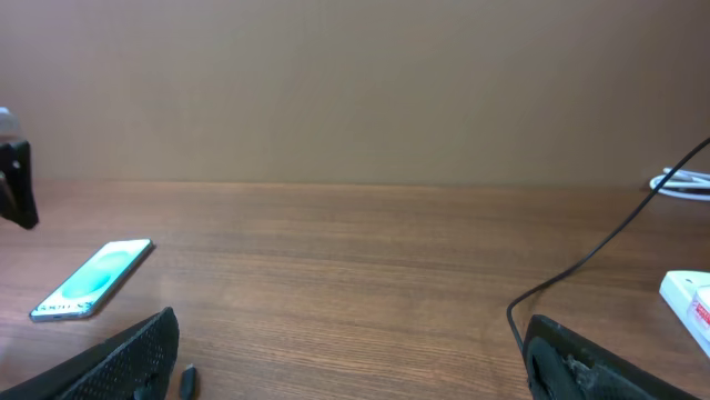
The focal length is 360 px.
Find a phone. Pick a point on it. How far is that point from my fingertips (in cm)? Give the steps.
Where the fingertips would meet: at (350, 331), depth ~ 9.5 cm
Phone: at (80, 296), depth ~ 39.9 cm
Ahead = object depth - fingertip depth = 39.9 - 9.5 = 30.4 cm
Right of the fingertips ~ -30.4 cm
Down from the fingertips ~ 7.4 cm
Total distance = sqrt(ahead**2 + right**2 + down**2) = sqrt(30.4**2 + (-30.4)**2 + 7.4**2) = 43.6 cm
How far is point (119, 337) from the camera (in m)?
0.075
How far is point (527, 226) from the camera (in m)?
0.471
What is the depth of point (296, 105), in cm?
60.4
